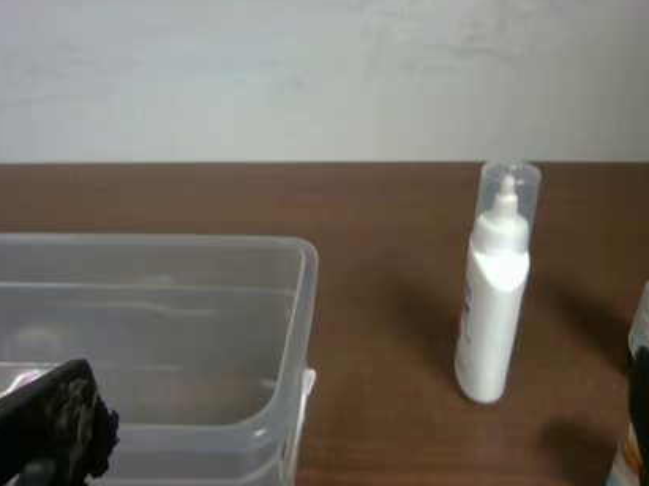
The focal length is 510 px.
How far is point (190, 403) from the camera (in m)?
0.312
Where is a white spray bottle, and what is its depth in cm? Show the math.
Position in the image: (499, 239)
Edge pixels: (466, 285), (522, 292)
Size in pixels = sqrt((522 - 466)**2 + (292 - 285)**2) = 56 px
Real size ~ 2.9 cm
Depth = focal length * real size / size in pixels = 510 * 2.9 / 56 = 26.4 cm
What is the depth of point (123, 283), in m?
0.304
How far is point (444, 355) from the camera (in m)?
0.344
